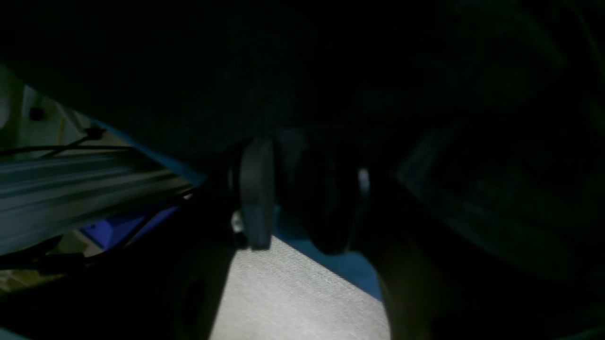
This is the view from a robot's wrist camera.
> Which sits in front relative to the camera, the spot at pixel (522,228) or the spot at pixel (42,106)?
spot at pixel (522,228)
> Does the T-shirt at (330,71) or the spot at pixel (68,172) sit farther from the camera?
spot at pixel (68,172)
> How far is the spot at pixel (309,303) from me, looking through this camera (inches)? Round it.
39
> distance from camera to the spot at pixel (263,98) (inches)? Round it.
6
> Less than 5in between the lens and the spot at pixel (95,151)? (yes/no)
no
> how far apart the spot at pixel (522,228) and the spot at pixel (309,303)
I need it in inches. Round it.
40
> What depth would a depth sensor at the camera report for the spot at pixel (291,290) (inches)? Round it.
40
